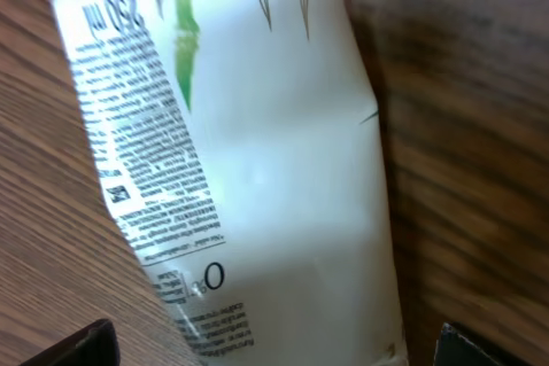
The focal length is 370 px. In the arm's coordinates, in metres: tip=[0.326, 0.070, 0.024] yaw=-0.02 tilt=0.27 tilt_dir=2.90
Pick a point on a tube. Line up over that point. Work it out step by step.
Tube: pixel (225, 92)
Spot straight below the gripper: (273, 341)
Error right in the picture ≈ -0.009 m
Error up in the picture ≈ 0.062 m
Picture right, in the arm's axes = (cos(yaw), sin(yaw)) = (cos(-0.02), sin(-0.02)) = (1.000, -0.020)
Picture up, in the arm's axes = (-sin(yaw), cos(yaw)) = (0.020, 1.000)
Move = error right × picture right + error up × picture up = -0.009 × (1.000, -0.020) + 0.062 × (0.020, 1.000) = (-0.008, 0.062) m
New position = tip + move = (0.326, 0.070) + (-0.008, 0.062) = (0.318, 0.132) m
Length of the move = √((-0.008)² + 0.062²) = 0.063 m
Already lined up (within 0.02 m)? 0.063 ≥ 0.02, so no
